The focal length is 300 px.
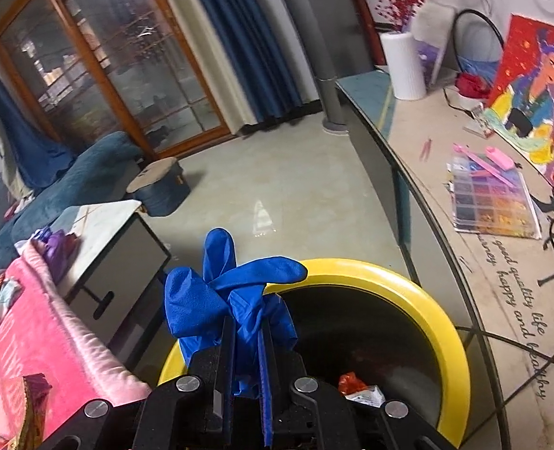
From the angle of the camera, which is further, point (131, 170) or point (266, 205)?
point (131, 170)

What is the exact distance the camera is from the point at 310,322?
0.329 meters

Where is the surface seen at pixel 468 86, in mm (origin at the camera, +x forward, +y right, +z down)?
(556, 482, -353)

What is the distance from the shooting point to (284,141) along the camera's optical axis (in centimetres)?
179.9

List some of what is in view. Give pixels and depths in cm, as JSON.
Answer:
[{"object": "bin", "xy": [446, 326], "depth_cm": 20.5}]

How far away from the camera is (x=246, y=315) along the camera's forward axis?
11.4 cm

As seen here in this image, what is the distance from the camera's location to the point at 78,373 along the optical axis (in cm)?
22.4

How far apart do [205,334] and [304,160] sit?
58.78 inches

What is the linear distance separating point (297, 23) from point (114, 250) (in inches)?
56.54

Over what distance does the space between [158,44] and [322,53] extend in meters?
1.309

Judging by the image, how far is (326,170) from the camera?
4.609 ft

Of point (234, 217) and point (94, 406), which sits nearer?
point (94, 406)

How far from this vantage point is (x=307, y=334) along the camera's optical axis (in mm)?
342

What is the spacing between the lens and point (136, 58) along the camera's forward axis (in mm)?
1878

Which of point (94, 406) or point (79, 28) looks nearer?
point (94, 406)

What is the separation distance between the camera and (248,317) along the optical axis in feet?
0.372

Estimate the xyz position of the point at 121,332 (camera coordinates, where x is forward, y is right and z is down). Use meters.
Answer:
(0.826, -0.512, 0.350)

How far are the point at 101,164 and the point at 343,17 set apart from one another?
70.70 inches
